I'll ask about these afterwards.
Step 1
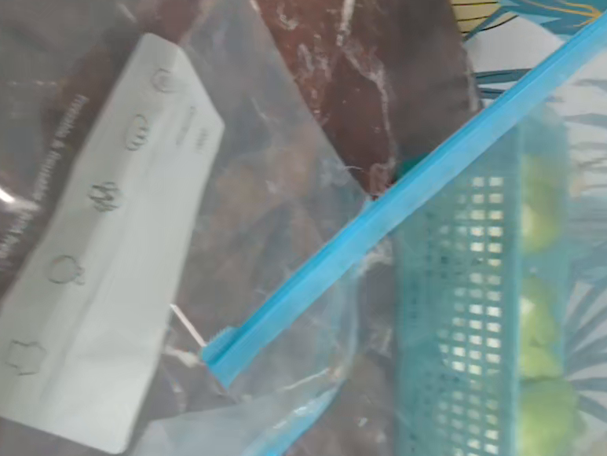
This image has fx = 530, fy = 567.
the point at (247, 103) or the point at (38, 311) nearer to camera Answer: point at (38, 311)
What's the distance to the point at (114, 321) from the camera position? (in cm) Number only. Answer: 19.9
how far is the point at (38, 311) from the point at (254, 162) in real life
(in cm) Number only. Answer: 13.1
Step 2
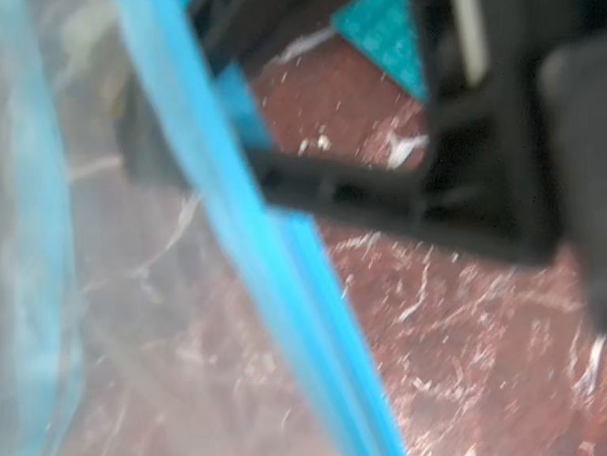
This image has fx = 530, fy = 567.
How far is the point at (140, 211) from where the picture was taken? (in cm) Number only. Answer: 20.8
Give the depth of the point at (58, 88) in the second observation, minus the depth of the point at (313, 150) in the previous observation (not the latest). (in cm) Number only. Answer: -12.0
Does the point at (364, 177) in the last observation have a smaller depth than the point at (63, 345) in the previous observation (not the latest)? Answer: Yes.
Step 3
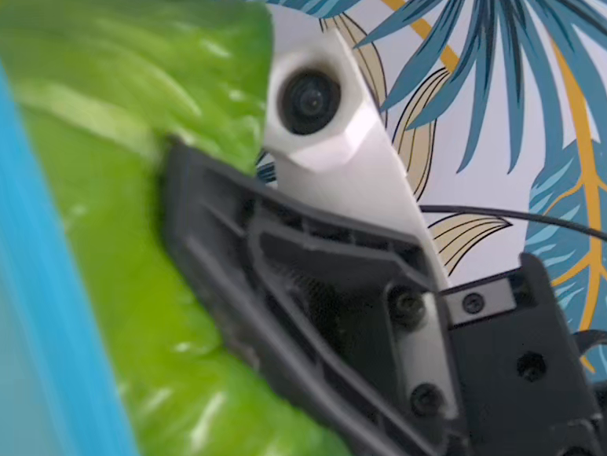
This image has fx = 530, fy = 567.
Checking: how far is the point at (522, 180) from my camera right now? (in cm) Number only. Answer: 56.6
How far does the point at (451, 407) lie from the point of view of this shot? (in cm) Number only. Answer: 10.3
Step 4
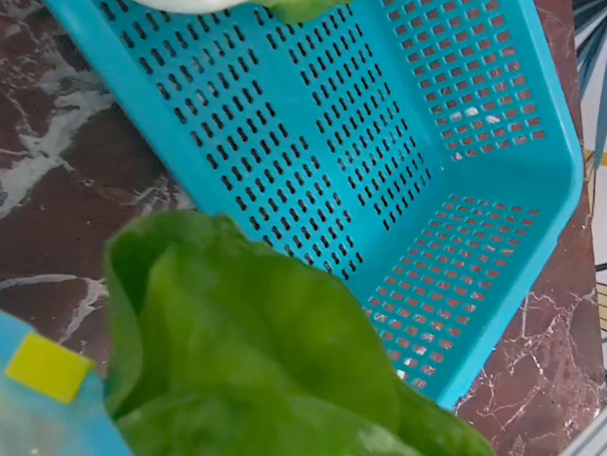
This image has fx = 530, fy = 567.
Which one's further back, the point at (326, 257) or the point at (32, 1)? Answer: point at (326, 257)
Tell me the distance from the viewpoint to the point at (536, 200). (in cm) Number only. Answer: 39.4
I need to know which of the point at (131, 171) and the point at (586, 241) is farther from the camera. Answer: point at (586, 241)
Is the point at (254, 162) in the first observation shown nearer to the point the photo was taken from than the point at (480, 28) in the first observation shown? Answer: Yes.
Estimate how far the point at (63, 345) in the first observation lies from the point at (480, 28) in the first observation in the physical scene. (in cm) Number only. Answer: 57.6
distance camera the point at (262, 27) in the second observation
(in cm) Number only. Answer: 9.0
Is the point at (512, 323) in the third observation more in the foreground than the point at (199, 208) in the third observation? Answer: No.
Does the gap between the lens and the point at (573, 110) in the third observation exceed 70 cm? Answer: No.
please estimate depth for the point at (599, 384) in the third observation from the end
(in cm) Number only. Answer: 26.6
